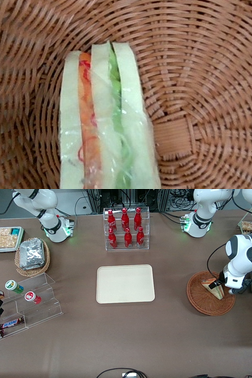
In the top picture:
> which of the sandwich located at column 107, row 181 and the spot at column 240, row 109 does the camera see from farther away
The spot at column 240, row 109
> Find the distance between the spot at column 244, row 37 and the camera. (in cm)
22.2 cm
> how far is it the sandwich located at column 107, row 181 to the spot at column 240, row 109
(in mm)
117 mm
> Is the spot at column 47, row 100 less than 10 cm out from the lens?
No
